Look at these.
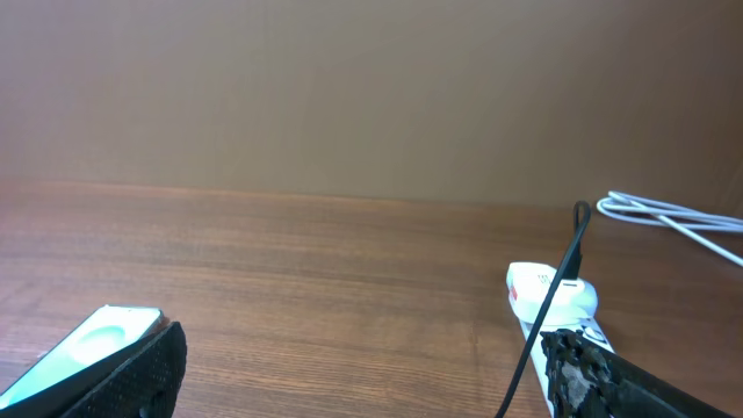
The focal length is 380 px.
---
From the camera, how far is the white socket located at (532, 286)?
Around 338 millimetres
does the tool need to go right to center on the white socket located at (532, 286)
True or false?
True
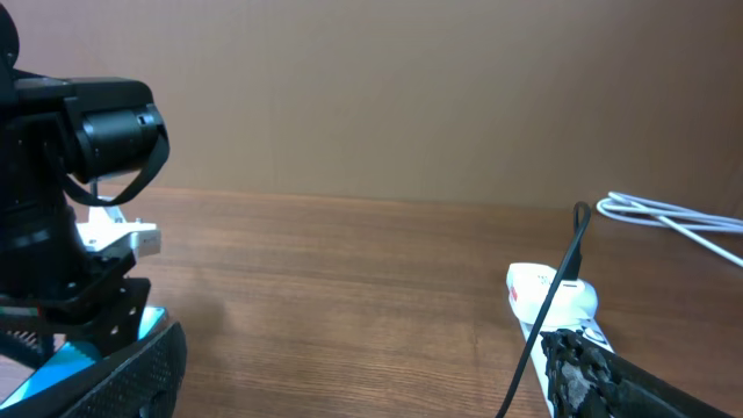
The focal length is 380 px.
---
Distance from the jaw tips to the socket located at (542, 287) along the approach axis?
Around 204 millimetres
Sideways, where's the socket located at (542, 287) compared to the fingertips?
Right 155 millimetres
